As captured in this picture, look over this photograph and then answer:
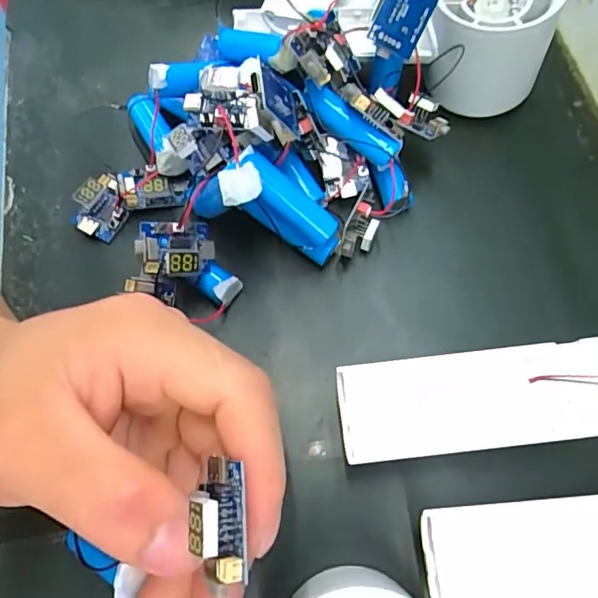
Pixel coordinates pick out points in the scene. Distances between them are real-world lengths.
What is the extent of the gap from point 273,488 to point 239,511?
1.1 cm

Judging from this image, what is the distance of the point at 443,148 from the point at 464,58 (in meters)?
0.05

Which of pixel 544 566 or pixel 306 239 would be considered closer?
pixel 544 566

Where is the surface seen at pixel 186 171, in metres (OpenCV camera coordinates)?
(-0.054, -0.061, 0.247)

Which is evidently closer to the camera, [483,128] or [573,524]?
[573,524]

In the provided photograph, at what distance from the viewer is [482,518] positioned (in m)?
0.17

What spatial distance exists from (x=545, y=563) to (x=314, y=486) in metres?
0.08

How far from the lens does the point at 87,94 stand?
10.94 inches

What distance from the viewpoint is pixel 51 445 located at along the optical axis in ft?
0.42

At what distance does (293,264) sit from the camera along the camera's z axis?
234mm

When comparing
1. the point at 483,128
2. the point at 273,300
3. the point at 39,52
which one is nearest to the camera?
the point at 273,300

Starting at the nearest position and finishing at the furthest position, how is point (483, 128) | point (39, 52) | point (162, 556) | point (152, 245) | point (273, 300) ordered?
point (162, 556)
point (152, 245)
point (273, 300)
point (483, 128)
point (39, 52)

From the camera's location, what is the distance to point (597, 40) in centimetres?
28.2

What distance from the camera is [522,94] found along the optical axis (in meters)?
0.25

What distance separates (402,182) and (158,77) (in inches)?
4.69

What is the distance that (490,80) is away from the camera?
0.24 m

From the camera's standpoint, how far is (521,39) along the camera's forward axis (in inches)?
8.46

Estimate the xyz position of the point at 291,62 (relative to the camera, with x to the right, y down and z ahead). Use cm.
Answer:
(-0.3, -10.1, 21.8)

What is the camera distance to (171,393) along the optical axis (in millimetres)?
144

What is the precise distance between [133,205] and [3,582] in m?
0.16

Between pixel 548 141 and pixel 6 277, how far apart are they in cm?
27.3

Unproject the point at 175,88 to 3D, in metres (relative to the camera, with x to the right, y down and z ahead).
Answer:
(-0.056, -0.095, 0.231)

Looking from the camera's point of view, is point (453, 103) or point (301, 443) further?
point (453, 103)
